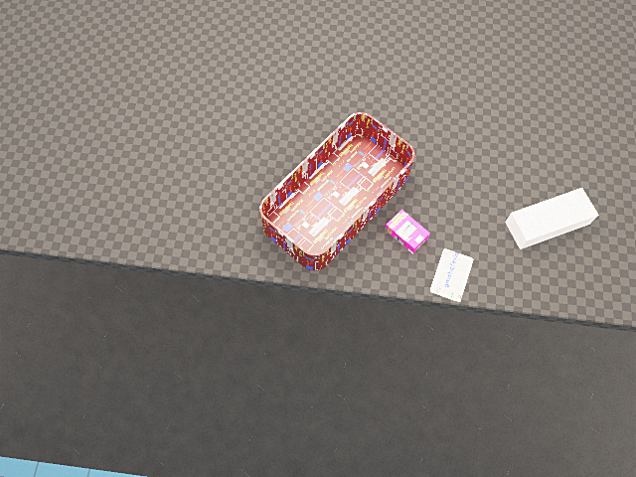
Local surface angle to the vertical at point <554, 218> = 90°
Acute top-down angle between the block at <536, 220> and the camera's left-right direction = 21°
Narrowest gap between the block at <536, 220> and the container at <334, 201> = 7 inches
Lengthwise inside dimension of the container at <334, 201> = 11 inches
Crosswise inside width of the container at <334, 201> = 5 inches
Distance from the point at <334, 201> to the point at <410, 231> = 6 inches
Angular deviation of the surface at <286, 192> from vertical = 1°
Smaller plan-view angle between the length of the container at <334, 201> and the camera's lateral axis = 48°
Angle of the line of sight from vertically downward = 23°
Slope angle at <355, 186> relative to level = 0°
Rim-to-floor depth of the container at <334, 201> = 3 inches
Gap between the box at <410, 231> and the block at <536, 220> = 6 inches
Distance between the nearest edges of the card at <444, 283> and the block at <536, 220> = 3 inches
